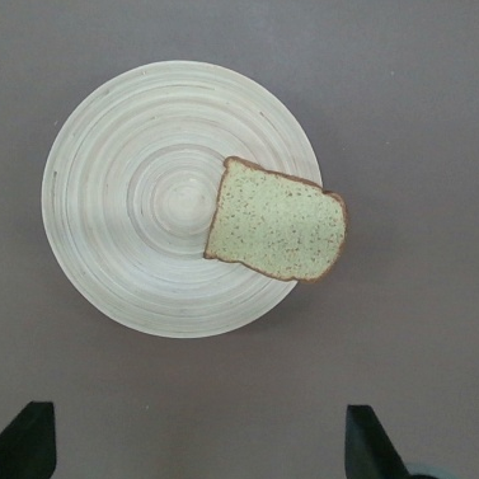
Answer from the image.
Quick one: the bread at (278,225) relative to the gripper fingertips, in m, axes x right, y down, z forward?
(0.058, -0.065, 0.355)
